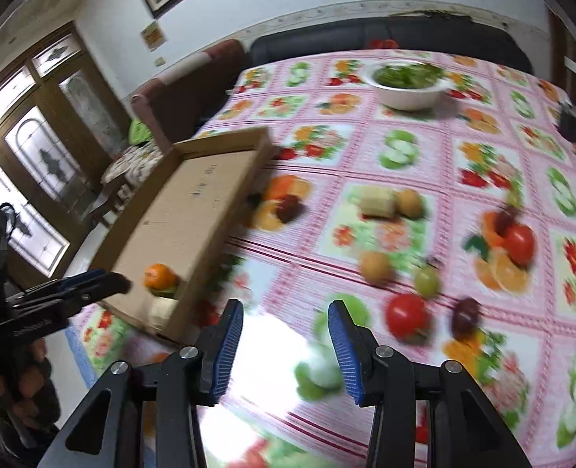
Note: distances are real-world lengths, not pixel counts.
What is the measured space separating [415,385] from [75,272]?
3.05 m

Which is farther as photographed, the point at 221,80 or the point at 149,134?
the point at 149,134

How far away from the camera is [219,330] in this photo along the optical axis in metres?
0.09

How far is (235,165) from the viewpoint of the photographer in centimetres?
34.6

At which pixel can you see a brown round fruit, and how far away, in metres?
(374,266), 0.172 metres

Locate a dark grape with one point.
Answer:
(466,319)

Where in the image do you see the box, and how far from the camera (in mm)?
[214, 157], 383 mm

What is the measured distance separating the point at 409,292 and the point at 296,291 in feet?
0.30

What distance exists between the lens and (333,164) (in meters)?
0.29

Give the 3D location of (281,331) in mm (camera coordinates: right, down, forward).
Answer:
(-5, 76, 181)

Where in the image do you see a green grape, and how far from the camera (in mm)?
[427,280], 153 mm

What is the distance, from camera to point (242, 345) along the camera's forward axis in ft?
0.59

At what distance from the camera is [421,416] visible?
0.359 feet

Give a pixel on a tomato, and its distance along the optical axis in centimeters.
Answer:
(407, 315), 13.5 centimeters

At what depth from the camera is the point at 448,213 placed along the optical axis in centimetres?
19.7

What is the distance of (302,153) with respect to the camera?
32.2cm

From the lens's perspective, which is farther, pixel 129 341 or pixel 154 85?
pixel 154 85

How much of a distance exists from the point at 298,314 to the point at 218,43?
87.59 inches

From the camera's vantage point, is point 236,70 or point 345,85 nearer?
point 345,85

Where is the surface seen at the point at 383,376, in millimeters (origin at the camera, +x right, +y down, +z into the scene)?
(29, 43, 60)

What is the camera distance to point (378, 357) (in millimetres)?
68

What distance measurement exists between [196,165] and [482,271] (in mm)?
422
